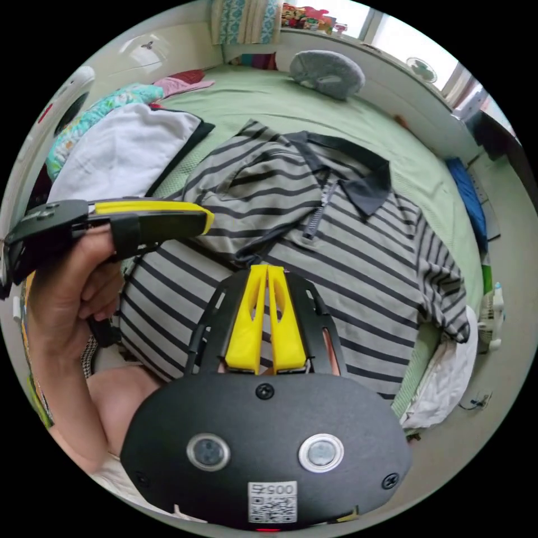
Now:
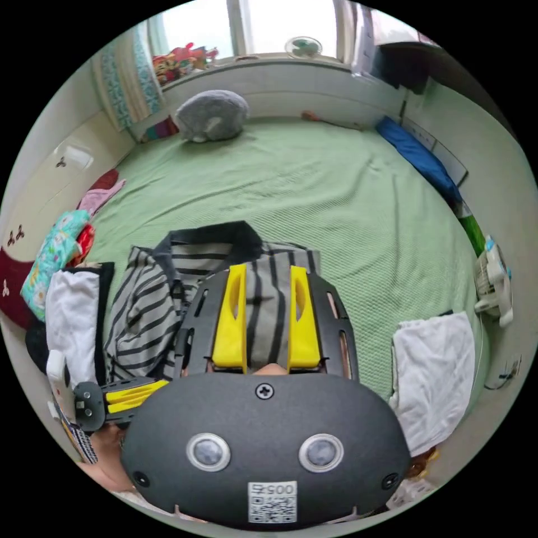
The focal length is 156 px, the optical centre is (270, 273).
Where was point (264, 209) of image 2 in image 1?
hidden
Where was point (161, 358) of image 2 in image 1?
[278, 233]
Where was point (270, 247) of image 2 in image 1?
[395, 191]
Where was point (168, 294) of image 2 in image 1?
[310, 173]
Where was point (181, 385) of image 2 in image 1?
on the gripper
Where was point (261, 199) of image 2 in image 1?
hidden
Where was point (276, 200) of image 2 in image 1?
hidden
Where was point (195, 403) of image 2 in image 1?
on the gripper
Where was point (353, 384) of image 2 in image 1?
on the gripper
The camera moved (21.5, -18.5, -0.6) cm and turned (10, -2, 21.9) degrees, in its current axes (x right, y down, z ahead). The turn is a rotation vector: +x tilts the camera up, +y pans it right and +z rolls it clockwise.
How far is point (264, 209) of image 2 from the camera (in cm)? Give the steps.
In image 1: hidden, so can't triangulate
Depth ≈ 33.8 cm
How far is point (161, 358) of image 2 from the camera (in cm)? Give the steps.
In image 1: (278, 233)
Lens distortion: too large to triangulate
Depth ≈ 23.0 cm
